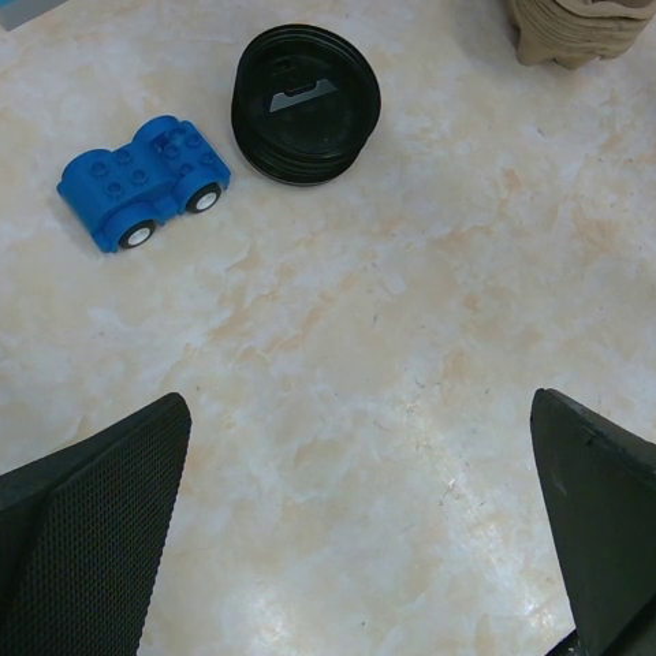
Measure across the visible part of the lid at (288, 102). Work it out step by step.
Physical size ≈ 9.3 cm
Opposite edges: (233, 94), (378, 116)
Size in pixels = √((378 - 233)² + (116 - 94)²) = 147 px
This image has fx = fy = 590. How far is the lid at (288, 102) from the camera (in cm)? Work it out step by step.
Distance = focal length · physical size / size in pixels = 590 · 9.3 / 147 = 37.3 cm
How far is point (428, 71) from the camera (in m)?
0.472
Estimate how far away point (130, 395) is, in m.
0.345
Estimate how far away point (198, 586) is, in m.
0.323
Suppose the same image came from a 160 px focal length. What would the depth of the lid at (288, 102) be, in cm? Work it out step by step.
Distance = focal length · physical size / size in pixels = 160 · 9.3 / 147 = 10.1 cm
